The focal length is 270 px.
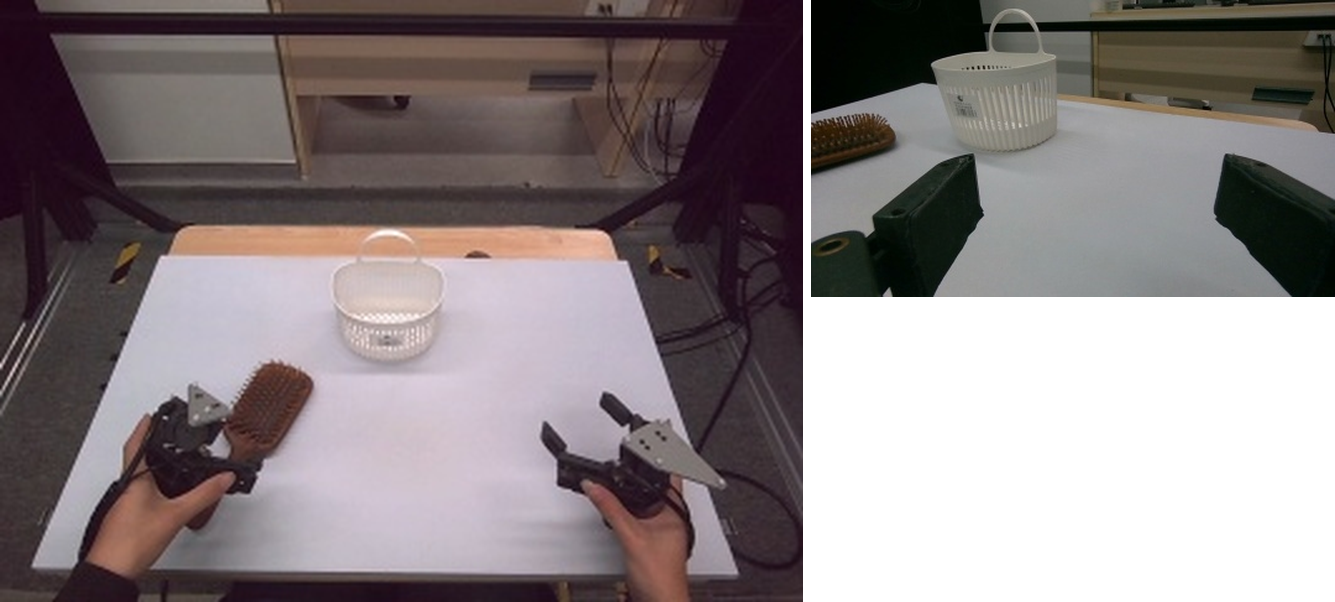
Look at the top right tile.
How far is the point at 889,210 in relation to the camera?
6.1 centimetres

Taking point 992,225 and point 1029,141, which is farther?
point 1029,141

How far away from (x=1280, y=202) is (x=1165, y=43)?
4.630 ft

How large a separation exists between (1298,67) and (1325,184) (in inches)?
47.62

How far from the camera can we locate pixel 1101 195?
247 millimetres

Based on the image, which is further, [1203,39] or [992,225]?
[1203,39]

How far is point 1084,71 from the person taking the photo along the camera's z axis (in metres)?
1.541

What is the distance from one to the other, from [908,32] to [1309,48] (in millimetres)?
1862

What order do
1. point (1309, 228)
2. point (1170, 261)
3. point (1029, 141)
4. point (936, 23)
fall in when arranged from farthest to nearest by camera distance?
point (936, 23)
point (1029, 141)
point (1170, 261)
point (1309, 228)

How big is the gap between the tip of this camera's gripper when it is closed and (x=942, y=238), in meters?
0.062

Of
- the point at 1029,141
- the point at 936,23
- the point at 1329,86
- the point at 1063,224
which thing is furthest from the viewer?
the point at 936,23

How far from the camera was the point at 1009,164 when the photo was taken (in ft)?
0.994

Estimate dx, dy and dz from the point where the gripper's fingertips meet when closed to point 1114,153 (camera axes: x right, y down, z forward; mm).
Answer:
(40, 0, 201)

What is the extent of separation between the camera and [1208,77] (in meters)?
1.310

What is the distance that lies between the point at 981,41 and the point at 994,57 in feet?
4.131

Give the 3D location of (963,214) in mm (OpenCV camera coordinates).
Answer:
(-34, 20, 83)

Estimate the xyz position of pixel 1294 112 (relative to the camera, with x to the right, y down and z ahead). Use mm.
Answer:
(1019, -161, 1219)

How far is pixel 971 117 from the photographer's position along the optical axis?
312mm

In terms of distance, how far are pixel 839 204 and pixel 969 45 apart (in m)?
1.466

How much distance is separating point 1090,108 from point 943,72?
238mm

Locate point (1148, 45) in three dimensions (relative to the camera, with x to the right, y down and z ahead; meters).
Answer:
(0.387, -0.520, 1.349)

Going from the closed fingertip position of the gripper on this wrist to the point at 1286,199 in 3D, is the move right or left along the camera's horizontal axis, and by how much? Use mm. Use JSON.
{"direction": "right", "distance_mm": 45}

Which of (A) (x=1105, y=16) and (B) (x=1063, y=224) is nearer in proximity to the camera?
(B) (x=1063, y=224)

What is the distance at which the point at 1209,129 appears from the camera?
0.362 meters

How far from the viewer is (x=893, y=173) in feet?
0.971

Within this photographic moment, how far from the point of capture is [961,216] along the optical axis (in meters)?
0.081

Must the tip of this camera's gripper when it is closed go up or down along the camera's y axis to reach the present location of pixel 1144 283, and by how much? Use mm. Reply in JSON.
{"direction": "down", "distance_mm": 78}
